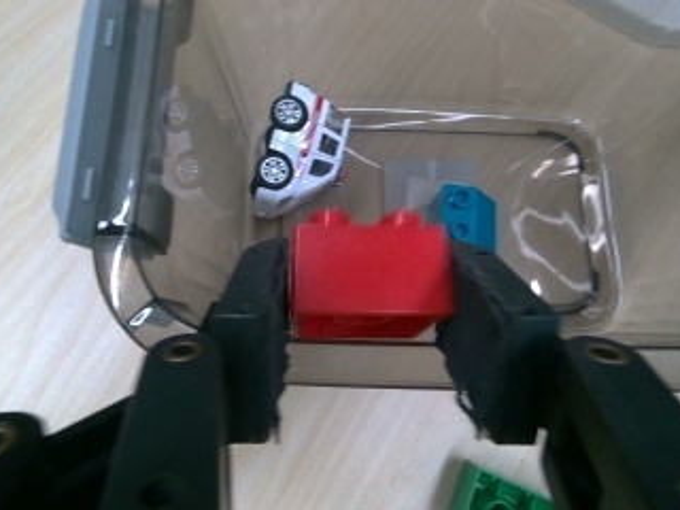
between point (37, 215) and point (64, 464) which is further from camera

point (37, 215)

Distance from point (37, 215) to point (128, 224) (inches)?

about 6.8 in

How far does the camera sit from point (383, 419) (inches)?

about 9.0 in

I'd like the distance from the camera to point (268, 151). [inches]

about 8.2 in

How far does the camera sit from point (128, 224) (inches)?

about 4.4 in

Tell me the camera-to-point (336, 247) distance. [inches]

about 3.8 in

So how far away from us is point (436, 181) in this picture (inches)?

about 10.1 in

